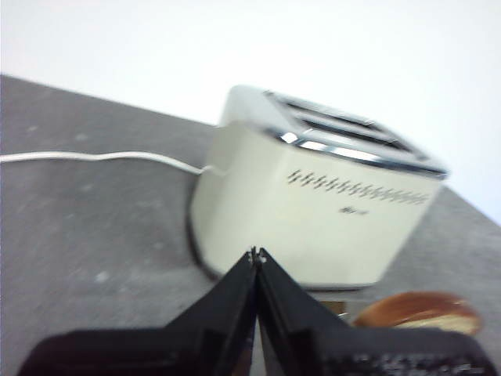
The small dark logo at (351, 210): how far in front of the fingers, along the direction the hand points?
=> 20.0 centimeters
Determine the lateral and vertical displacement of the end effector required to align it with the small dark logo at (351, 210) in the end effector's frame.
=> right: 9.2 centimeters and down: 6.9 centimeters
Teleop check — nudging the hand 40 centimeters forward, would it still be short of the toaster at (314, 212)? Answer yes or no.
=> no
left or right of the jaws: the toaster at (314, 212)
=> right
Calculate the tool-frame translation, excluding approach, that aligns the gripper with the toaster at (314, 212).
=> right: 5.4 centimeters and down: 6.6 centimeters
